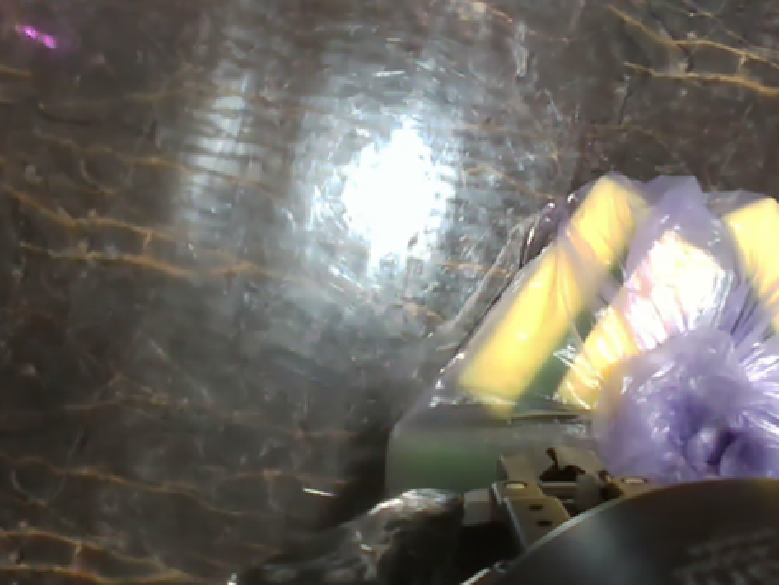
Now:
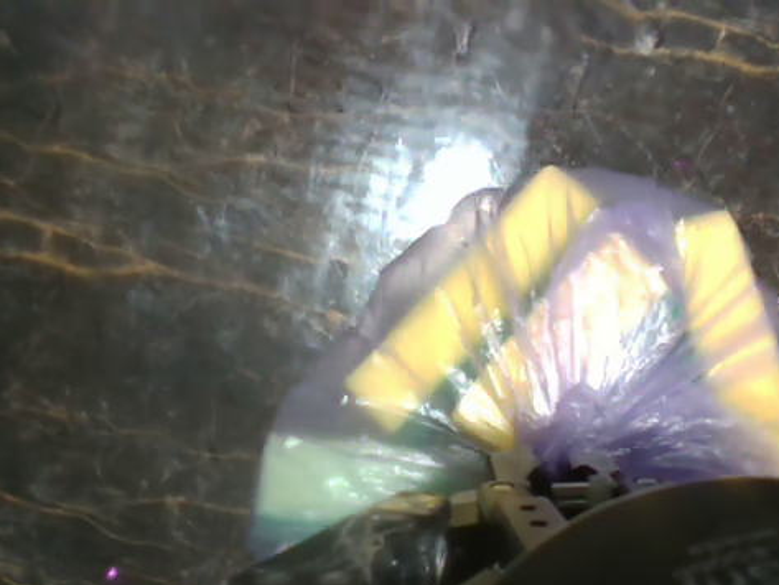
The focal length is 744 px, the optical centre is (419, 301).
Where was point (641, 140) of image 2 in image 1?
[676, 151]
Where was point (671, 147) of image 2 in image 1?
[701, 157]
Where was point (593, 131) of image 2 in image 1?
[635, 143]
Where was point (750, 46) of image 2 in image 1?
[765, 71]
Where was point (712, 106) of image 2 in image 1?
[734, 122]
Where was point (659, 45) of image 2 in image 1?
[689, 69]
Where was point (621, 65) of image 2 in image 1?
[658, 86]
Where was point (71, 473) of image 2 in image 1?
[175, 455]
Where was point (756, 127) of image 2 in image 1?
[771, 140]
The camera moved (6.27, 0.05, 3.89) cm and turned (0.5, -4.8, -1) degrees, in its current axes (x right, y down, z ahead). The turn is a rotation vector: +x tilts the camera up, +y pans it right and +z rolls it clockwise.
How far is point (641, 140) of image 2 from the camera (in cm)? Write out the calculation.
Same point in image 1: (676, 151)
Lens distortion: small
Without the rotation = (676, 151) rotated by (-0.5, 4.8, 1) degrees = (750, 158)
Parallax in x = 750 - 641 = 109 px
Pixels from centre = 750 - 419 = 331 px
Depth = (focal length * move right - pixels from centre * move ahead) / parallax = (744 * 6.27 - 331 * 3.89) / 109 = (4664.88 - 1287.59) / 109 = 3377.29 / 109 = 31.0 cm
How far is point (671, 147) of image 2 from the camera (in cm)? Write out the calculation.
Same point in image 1: (701, 157)
Lens distortion: small
Without the rotation = (701, 157) rotated by (-0.5, 4.8, 1) degrees = (777, 164)
Parallax in x = 777 - 671 = 106 px
Pixels from centre = 777 - 419 = 358 px
Depth = (focal length * move right - pixels from centre * move ahead) / parallax = (744 * 6.27 - 358 * 3.89) / 106 = (4664.88 - 1392.62) / 106 = 3272.26 / 106 = 30.9 cm
